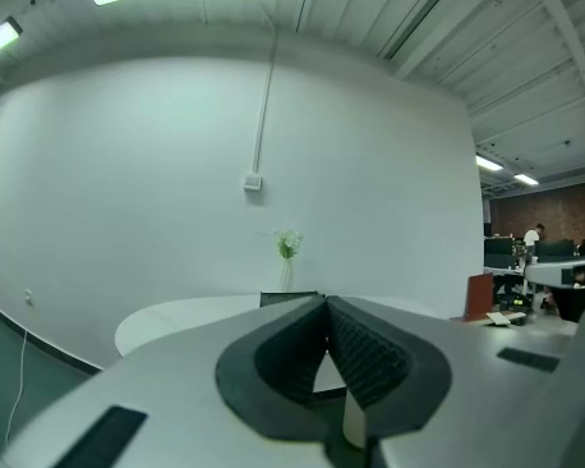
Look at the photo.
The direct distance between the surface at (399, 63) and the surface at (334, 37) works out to 51.1 cm.
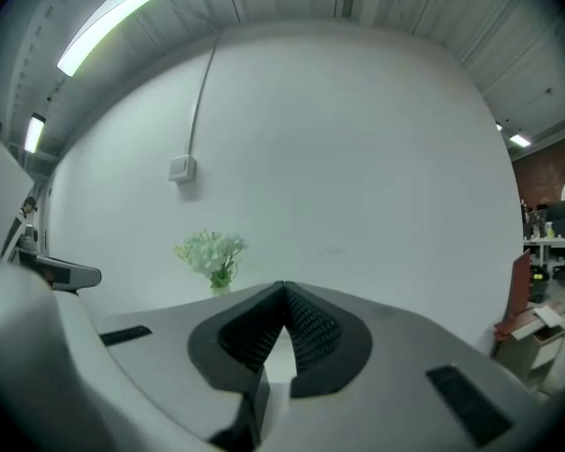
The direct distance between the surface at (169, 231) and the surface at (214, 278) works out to 31.7 cm.
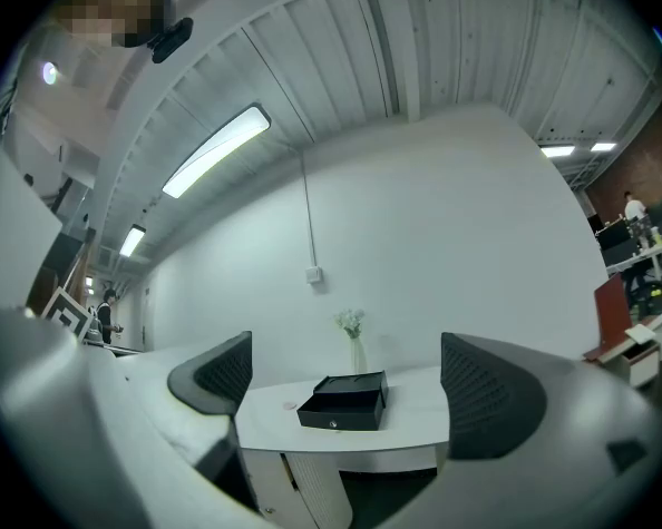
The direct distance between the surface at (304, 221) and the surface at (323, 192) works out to 23.2 cm.
